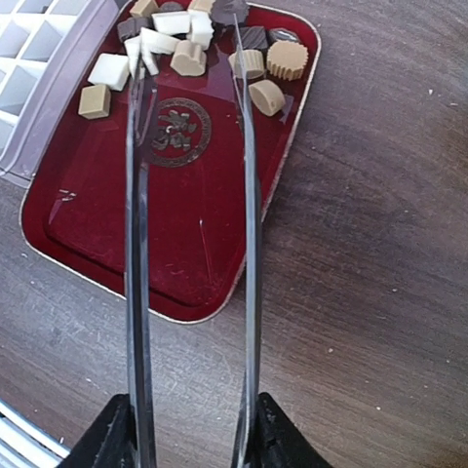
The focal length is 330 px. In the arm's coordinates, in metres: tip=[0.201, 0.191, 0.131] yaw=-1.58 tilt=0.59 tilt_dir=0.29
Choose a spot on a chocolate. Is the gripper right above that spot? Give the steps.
Chocolate: at (128, 28)
Spot straight below the gripper: (226, 340)
Error right in the picture ≈ -0.064 m
Error up in the picture ≈ 0.234 m
Picture right, in the arm's axes = (cos(yaw), sin(yaw)) = (cos(-1.58), sin(-1.58)) = (-0.009, -1.000)
Picture up, in the arm's axes = (-sin(yaw), cos(yaw)) = (1.000, -0.009)
Move = error right × picture right + error up × picture up = -0.064 × (-0.009, -1.000) + 0.234 × (1.000, -0.009) = (0.235, 0.062) m
Target = tip + move = (0.201, 0.191) + (0.235, 0.062) = (0.436, 0.253) m
Length of the move = √(0.235² + 0.062²) = 0.243 m
Lined up (within 0.02 m)? 0.243 ≥ 0.02, so no
